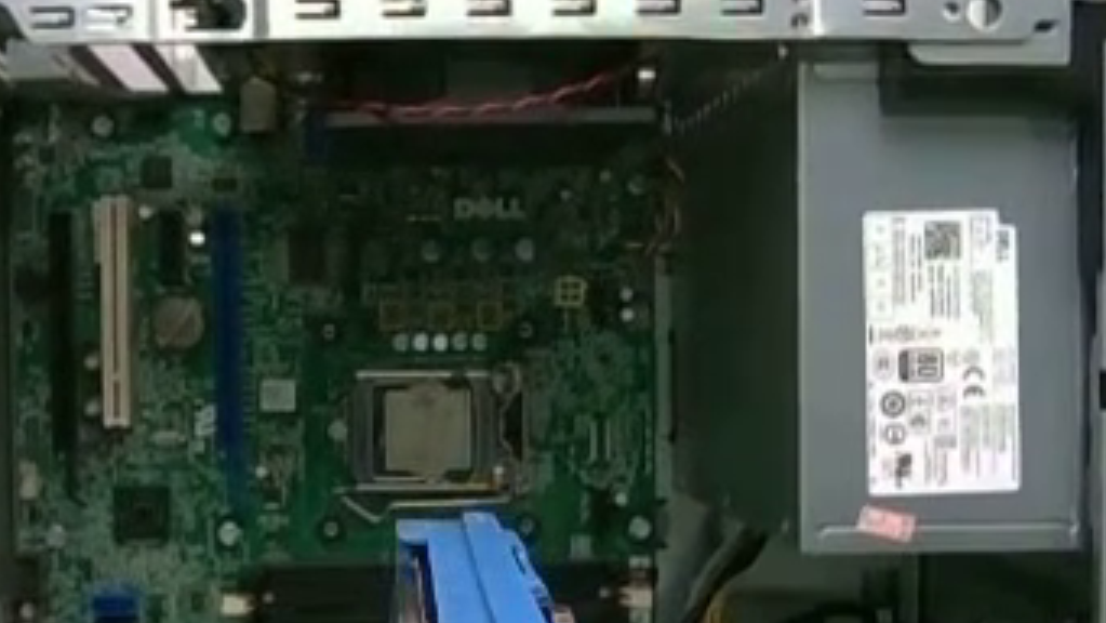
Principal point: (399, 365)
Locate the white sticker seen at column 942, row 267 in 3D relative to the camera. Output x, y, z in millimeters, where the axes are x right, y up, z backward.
149, 27, -350
